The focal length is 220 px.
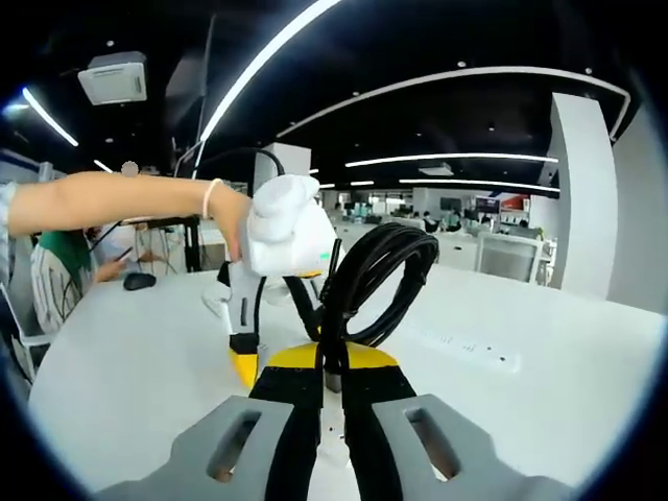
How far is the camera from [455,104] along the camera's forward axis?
2.243 m

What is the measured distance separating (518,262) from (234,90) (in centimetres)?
338.9

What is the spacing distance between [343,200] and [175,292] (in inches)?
192.68

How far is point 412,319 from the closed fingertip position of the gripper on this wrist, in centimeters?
28.9

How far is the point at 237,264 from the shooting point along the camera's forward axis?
18.0 cm

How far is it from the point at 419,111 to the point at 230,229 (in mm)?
3553

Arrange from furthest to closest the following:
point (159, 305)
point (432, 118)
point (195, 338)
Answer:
point (432, 118) → point (159, 305) → point (195, 338)

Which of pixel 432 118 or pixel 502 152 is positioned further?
pixel 502 152

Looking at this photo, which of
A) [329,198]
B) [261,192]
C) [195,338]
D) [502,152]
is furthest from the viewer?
[329,198]

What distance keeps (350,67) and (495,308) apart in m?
2.764

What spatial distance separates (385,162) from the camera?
4.964 metres

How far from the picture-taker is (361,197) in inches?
200.78

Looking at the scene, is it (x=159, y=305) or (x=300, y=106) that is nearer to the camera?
(x=159, y=305)

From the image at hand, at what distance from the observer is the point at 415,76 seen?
6.244ft

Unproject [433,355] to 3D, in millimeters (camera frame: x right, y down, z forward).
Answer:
(139, 148, 259)

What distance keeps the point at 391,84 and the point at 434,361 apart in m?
3.021

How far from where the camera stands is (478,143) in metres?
3.145

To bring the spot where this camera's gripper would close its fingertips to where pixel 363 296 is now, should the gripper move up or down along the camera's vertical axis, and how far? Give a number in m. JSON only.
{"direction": "up", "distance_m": 0.033}

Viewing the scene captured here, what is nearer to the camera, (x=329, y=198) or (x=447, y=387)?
(x=447, y=387)

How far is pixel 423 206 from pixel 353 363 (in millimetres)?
5257

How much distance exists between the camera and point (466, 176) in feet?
14.872

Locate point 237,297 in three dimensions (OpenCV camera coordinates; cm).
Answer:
(-8.6, 4.4, 18.2)

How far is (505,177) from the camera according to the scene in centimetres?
403.5

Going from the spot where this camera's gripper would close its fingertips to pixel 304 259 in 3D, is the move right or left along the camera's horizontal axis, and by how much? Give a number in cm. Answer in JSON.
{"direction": "left", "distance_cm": 3.2}

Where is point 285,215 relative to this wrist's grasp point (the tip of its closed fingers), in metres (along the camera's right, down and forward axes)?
(-0.043, -0.078, 0.016)

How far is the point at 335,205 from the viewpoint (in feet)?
16.316

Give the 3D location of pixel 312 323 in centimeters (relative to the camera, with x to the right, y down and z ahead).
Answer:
(-2.4, 8.7, 24.9)
